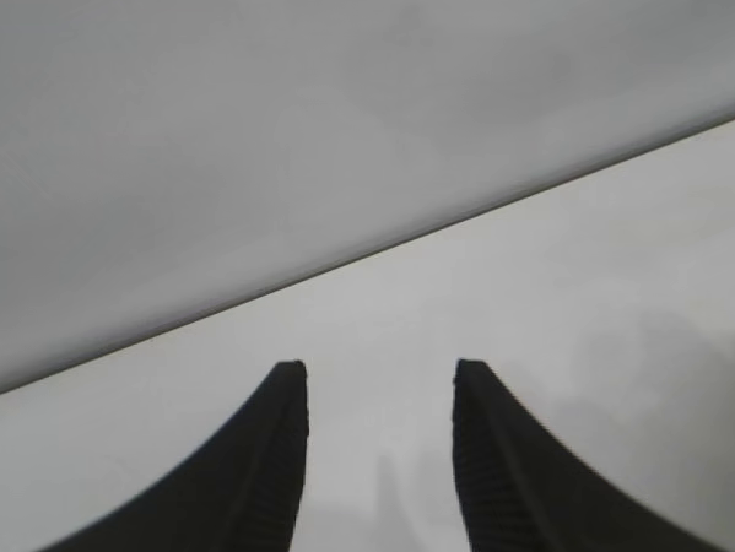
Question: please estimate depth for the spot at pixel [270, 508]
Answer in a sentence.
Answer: From the lens, the spot at pixel [270, 508] is about 0.088 m away.

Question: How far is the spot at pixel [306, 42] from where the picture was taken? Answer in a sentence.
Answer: From the viewpoint of this photo, the spot at pixel [306, 42] is 0.216 m away.

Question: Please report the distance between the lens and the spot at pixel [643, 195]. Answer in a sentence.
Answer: The estimated depth of the spot at pixel [643, 195] from the camera is 0.332 m.

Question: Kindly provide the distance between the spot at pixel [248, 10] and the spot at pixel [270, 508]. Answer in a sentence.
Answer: Measured point to point, the spot at pixel [248, 10] and the spot at pixel [270, 508] are 0.161 m apart.

